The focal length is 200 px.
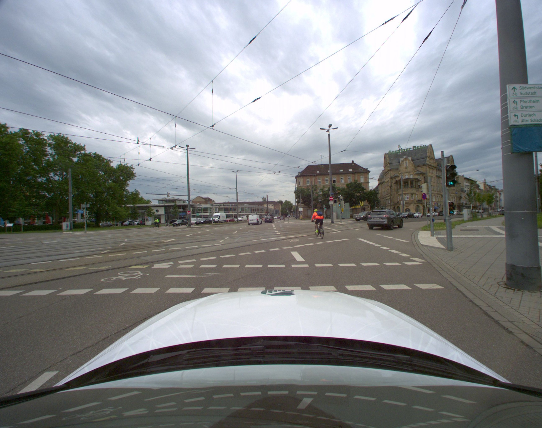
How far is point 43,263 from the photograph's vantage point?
6.78 meters

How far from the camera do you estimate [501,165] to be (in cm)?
404

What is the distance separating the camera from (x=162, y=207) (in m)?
77.4

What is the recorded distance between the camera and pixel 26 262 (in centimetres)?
721

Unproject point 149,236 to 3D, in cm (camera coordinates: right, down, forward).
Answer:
(-1051, 199, 1705)

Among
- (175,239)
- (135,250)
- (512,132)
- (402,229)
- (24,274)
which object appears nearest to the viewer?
(512,132)

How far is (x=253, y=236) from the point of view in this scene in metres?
14.3

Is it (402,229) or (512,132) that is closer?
(512,132)

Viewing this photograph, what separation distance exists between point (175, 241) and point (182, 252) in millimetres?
4941

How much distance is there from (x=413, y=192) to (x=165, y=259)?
7616 centimetres

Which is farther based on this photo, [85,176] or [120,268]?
[85,176]

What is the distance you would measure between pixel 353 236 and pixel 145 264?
10.9m

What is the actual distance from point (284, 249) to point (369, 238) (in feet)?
18.9

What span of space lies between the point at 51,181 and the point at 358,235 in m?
53.1

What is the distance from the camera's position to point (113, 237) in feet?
59.2

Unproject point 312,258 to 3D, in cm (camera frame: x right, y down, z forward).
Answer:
(126, 152, 681)

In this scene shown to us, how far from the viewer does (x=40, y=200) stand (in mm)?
39036

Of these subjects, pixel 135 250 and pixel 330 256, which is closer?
pixel 330 256

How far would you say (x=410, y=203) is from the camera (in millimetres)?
65455

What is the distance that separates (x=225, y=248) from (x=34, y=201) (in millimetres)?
51473

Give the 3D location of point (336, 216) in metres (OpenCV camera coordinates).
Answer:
(15.69, 0.82, 51.41)

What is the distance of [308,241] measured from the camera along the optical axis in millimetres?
10452

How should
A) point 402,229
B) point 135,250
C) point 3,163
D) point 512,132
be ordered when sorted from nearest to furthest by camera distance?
point 512,132 < point 135,250 < point 402,229 < point 3,163
